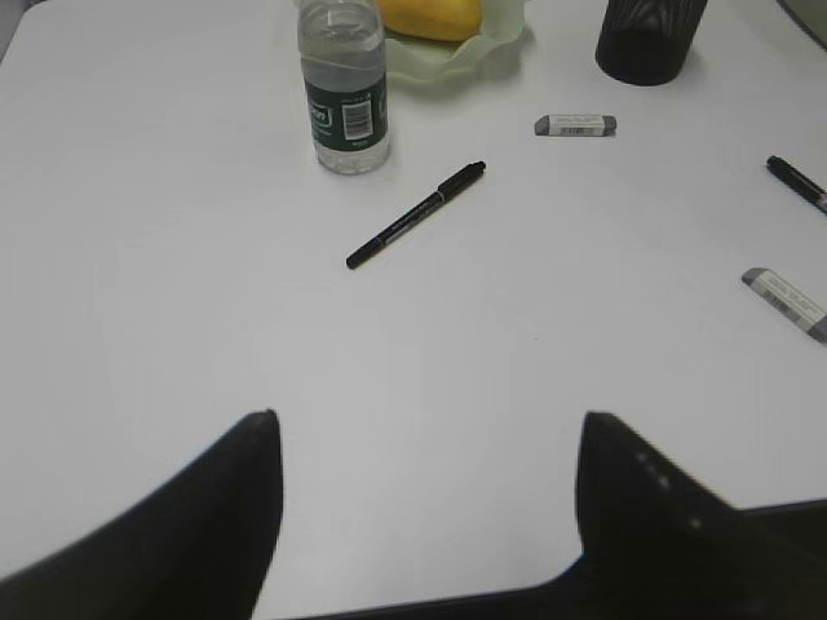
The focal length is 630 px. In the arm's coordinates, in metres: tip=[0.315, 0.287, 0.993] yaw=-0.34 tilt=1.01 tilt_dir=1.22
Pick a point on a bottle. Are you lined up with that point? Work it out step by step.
Bottle: pixel (340, 31)
Where the gripper would land if lowered straight down: below the image
Offset right in the image ≈ -0.051 m
Offset up in the image ≈ 0.338 m
Image right, in the arm's axes = (cos(yaw), sin(yaw)) = (cos(-0.34), sin(-0.34)) = (0.943, -0.333)
Image up, in the arm's axes = (-sin(yaw), cos(yaw)) = (0.333, 0.943)
Move = offset right × image right + offset up × image up = -0.051 × (0.943, -0.333) + 0.338 × (0.333, 0.943) = (0.064, 0.336) m
New position = tip + move = (0.315, 0.287) + (0.064, 0.336) = (0.379, 0.623) m
Length of the move = √(0.064² + 0.336²) = 0.342 m
Lined up (within 0.02 m)? 0.342 ≥ 0.02, so no
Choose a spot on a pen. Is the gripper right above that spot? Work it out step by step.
Pen: pixel (452, 187)
Where the gripper would land if lowered straight down: below the image
Offset right in the image ≈ 0.030 m
Offset up in the image ≈ 0.303 m
Image right, in the arm's axes = (cos(yaw), sin(yaw)) = (cos(-0.34), sin(-0.34)) = (0.943, -0.333)
Image up, in the arm's axes = (-sin(yaw), cos(yaw)) = (0.333, 0.943)
Move = offset right × image right + offset up × image up = 0.030 × (0.943, -0.333) + 0.303 × (0.333, 0.943) = (0.129, 0.276) m
New position = tip + move = (0.315, 0.287) + (0.129, 0.276) = (0.444, 0.563) m
Length of the move = √(0.129² + 0.276²) = 0.305 m
Lined up (within 0.02 m)? 0.305 ≥ 0.02, so no
